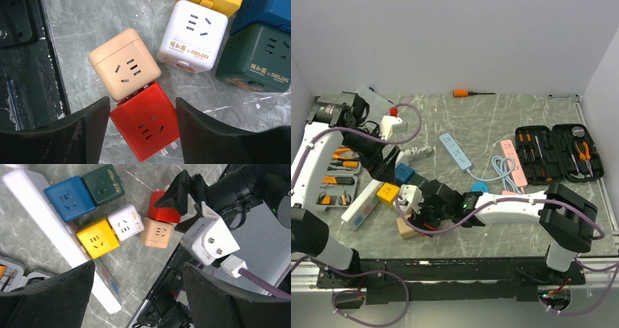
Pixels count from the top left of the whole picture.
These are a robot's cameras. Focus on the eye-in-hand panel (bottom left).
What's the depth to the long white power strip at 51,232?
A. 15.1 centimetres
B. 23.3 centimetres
B
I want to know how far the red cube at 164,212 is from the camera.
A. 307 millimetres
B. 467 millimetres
A
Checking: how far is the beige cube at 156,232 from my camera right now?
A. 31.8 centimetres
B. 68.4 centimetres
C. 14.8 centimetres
A
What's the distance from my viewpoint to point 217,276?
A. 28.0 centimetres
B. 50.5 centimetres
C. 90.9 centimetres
B
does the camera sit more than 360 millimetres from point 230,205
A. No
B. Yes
A
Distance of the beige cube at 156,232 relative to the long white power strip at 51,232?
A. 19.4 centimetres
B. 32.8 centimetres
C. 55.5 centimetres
A
